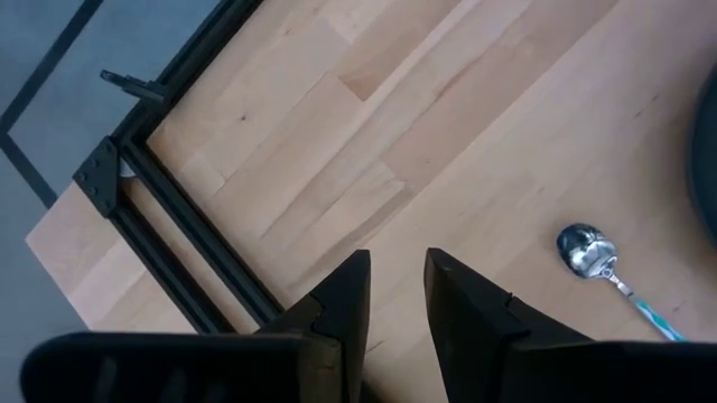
The gripper's remaining advance to be level with the metal spoon is 154 mm.
In this image, the metal spoon sits on the gripper's right.
